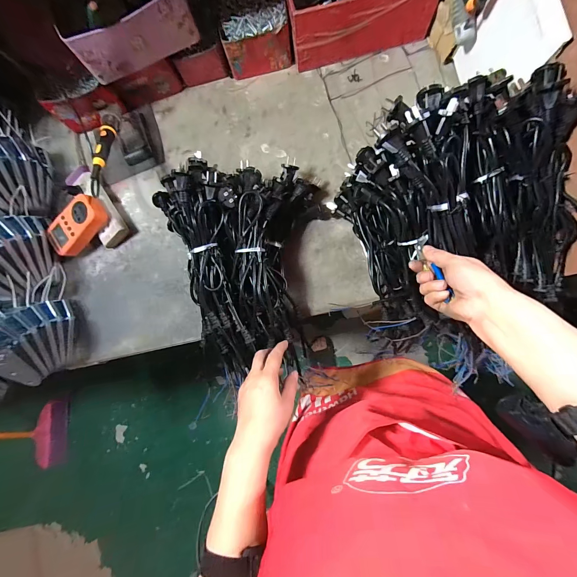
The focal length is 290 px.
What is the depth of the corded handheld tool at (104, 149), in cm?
50.3
